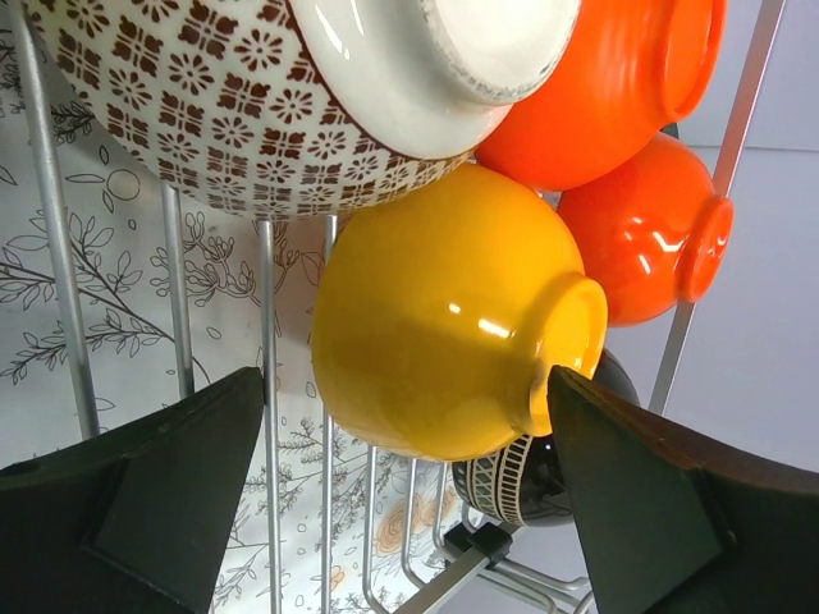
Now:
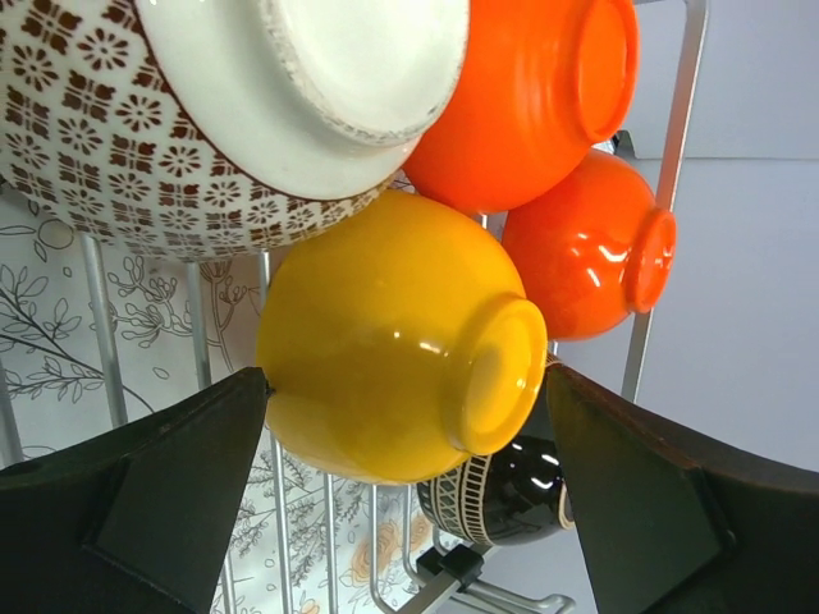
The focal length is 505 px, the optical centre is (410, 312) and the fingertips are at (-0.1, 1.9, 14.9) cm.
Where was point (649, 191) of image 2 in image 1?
[709, 178]
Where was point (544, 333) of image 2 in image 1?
[605, 315]
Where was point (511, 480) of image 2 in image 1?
[545, 462]
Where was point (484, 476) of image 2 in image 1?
[524, 456]
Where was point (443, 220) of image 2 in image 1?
[514, 194]
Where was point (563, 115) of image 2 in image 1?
[645, 91]
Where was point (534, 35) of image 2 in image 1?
[625, 2]
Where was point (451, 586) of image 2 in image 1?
[480, 563]
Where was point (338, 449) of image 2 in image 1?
[385, 420]
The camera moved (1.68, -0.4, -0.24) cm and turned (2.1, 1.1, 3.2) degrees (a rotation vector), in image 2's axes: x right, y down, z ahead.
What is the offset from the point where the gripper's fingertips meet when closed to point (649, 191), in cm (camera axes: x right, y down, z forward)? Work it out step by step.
Match in image 1: (709, 178)
Lens distortion: small
With the camera's turn undone = (709, 178) rotated by (-2.1, -1.1, -3.2) degrees = (686, 183)
Shift in x = 686 - 649 = 37 px
Pixels from centre = 686 - 410 = 276 px
Depth = (focal length * move right - pixels from centre * move ahead) / shift = (505 * 1.68 - 276 * (-0.24)) / 37 = (848.4 - (-66.24)) / 37 = 914.64 / 37 = 24.7 cm
Right of the camera = (x - centre x) * depth / focal length = (649 - 410) * 24.7 / 505 = 11.7 cm
Down from the camera = (y - centre y) * depth / focal length = (191 - 312) * 24.7 / 505 = -5.9 cm
From the fingertips = (right, down, depth) - fingertips = (11.7, -5.9, 24.7) - (-0.1, 1.9, 14.9) = (11.8, -7.8, 9.8) cm
Between the fingers? no
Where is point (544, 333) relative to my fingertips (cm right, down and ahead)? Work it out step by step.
Match in image 1: (605, 315)
Lens distortion: small
With the camera's turn undone = (605, 315) rotated by (-2.1, -1.1, -3.2) degrees = (594, 323)
Shift in x = 594 - 544 = 50 px
Pixels from centre = 594 - 410 = 184 px
Depth = (focal length * move right - pixels from centre * move ahead) / shift = (505 * 1.68 - 184 * (-0.24)) / 50 = (848.4 - (-44.16)) / 50 = 892.56 / 50 = 17.9 cm
Right of the camera = (x - centre x) * depth / focal length = (544 - 410) * 17.9 / 505 = 4.7 cm
Down from the camera = (y - centre y) * depth / focal length = (333 - 312) * 17.9 / 505 = 0.7 cm
From the fingertips = (right, down, depth) - fingertips = (4.7, 0.7, 17.9) - (-0.1, 1.9, 14.9) = (4.8, -1.2, 3.0) cm
Between the fingers? no
